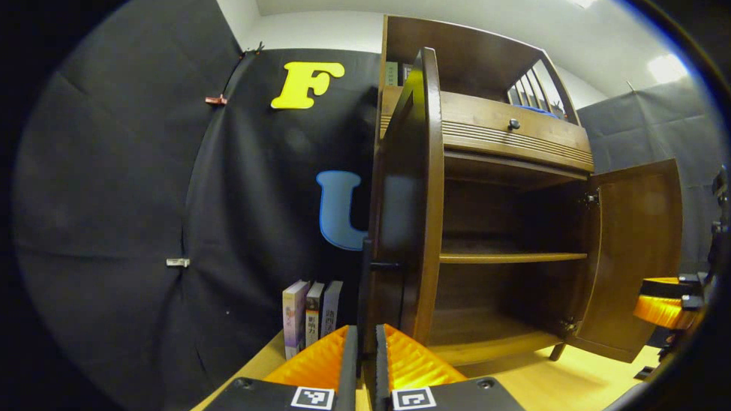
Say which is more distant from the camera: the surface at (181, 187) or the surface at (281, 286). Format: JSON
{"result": "surface at (281, 286)"}
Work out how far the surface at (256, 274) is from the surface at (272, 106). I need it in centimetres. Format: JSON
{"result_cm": 77.9}
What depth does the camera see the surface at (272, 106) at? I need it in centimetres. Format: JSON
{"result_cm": 88.8}
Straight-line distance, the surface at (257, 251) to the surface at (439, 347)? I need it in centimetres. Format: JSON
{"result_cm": 71.9}
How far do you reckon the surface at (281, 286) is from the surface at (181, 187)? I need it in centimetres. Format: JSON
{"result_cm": 55.8}
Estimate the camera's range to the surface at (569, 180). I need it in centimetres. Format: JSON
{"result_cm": 48.1}
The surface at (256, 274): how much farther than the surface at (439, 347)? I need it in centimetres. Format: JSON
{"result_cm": 25.8}
